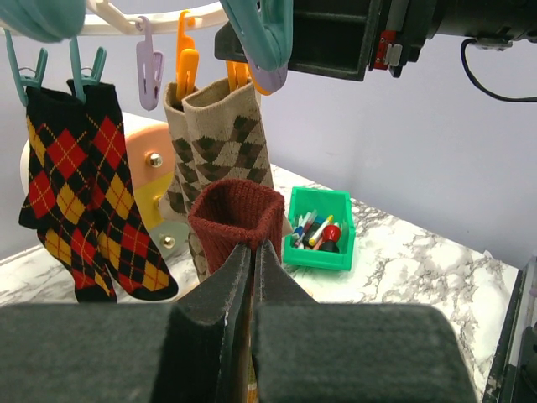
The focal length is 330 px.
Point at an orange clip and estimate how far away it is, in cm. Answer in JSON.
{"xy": [187, 59], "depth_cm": 27.8}
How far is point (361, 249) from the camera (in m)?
0.66
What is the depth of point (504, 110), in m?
0.60
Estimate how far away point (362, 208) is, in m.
0.79
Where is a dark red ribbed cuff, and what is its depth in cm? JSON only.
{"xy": [236, 211], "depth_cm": 17.9}
